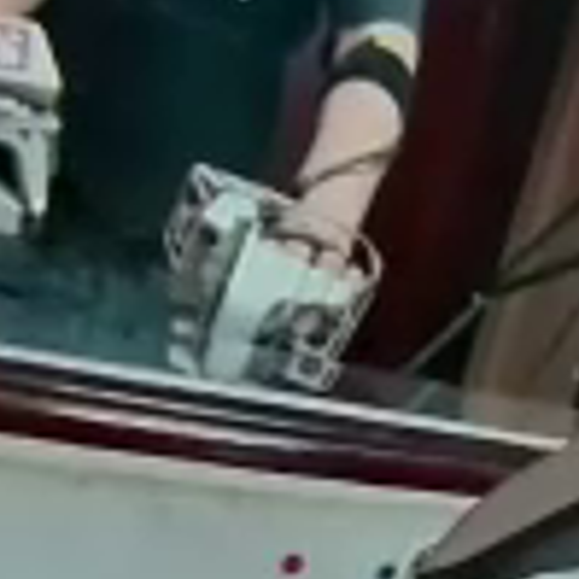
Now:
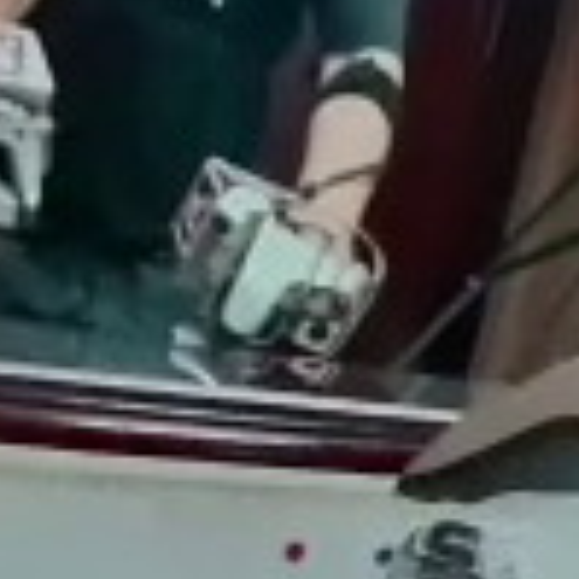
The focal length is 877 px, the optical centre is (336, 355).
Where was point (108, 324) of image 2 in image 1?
[100, 311]
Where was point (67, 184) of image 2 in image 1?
[71, 181]
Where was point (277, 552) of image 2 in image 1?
[273, 564]
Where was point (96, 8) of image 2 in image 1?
out of view
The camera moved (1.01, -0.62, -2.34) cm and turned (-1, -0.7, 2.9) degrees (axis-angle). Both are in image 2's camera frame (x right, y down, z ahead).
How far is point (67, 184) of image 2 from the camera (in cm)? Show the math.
Same point in image 1: (71, 181)
Lens distortion: too large to triangulate
Estimated depth ≈ 98.4 cm
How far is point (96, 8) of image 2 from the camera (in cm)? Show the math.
Same point in image 1: out of view, so can't triangulate
Estimated depth ≈ 93.7 cm
